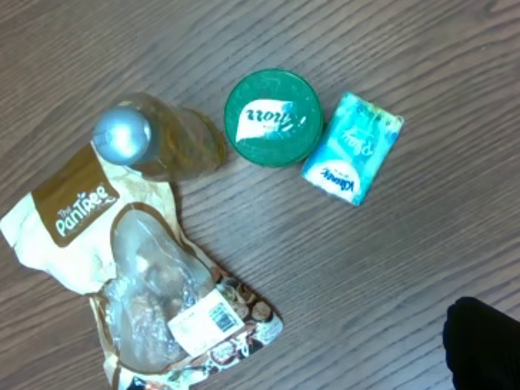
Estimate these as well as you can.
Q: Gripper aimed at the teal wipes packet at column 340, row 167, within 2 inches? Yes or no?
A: No
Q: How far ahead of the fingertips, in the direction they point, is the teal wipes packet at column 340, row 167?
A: Approximately 243 millimeters
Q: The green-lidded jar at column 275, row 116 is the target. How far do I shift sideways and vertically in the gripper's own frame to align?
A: Right by 31 millimeters / down by 33 millimeters
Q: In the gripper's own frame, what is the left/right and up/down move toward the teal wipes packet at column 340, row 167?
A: Right by 86 millimeters / down by 87 millimeters
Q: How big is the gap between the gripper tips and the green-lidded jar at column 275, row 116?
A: Approximately 214 millimeters
